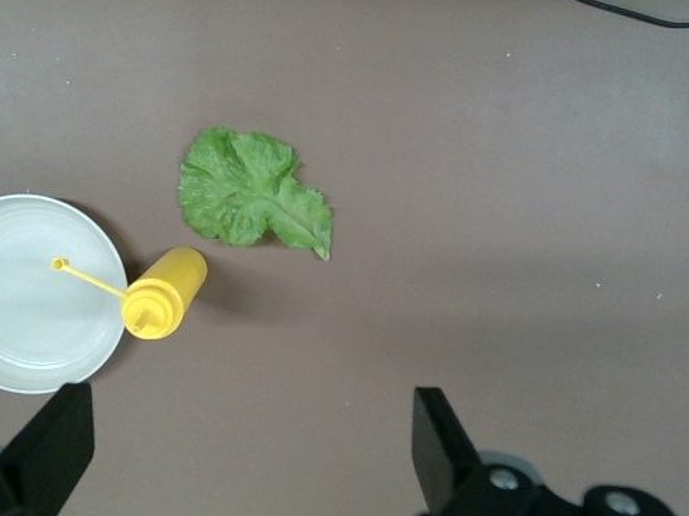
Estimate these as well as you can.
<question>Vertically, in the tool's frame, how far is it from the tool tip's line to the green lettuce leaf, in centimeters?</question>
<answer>up 2.5</answer>
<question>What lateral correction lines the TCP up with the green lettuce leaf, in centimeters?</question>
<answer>left 3.7</answer>
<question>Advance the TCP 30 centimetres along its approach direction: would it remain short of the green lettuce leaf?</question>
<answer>Yes</answer>
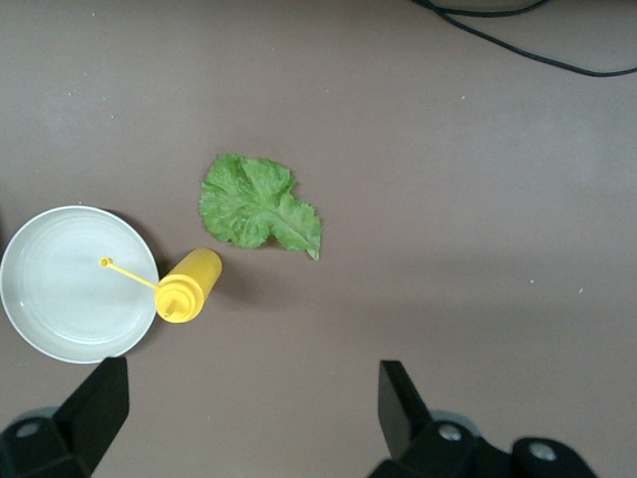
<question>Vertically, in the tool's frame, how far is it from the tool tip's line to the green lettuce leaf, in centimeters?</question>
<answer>up 2.7</answer>
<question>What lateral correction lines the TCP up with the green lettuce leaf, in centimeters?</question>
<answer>left 2.9</answer>
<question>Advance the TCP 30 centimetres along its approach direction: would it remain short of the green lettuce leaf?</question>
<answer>Yes</answer>
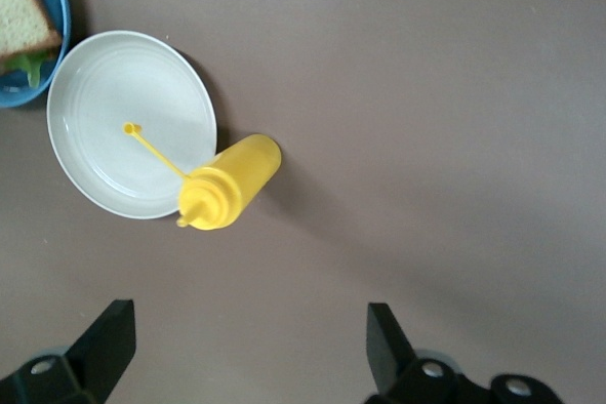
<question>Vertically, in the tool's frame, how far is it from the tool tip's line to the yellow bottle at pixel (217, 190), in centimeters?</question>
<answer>up 3.1</answer>
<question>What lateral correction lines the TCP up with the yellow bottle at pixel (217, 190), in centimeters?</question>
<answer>left 3.1</answer>
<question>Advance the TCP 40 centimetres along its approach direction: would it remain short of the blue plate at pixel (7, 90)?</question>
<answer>No</answer>
